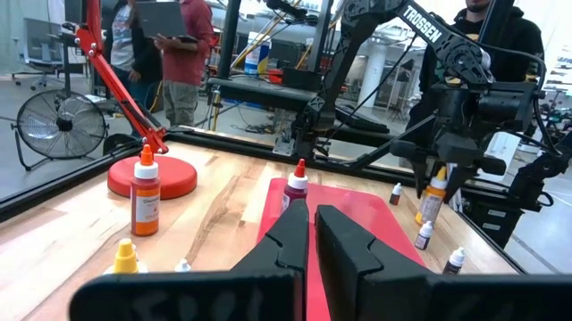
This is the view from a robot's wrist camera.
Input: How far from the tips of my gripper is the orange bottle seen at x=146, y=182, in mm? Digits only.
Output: 314
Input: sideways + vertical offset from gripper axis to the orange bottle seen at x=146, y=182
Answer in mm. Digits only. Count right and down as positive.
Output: [-189, 90]
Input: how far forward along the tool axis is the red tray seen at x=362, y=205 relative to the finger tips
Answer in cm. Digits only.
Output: 37.3
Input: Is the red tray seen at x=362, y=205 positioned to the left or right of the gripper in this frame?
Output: right
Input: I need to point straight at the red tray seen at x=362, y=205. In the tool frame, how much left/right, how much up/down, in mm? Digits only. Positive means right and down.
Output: [123, 196]
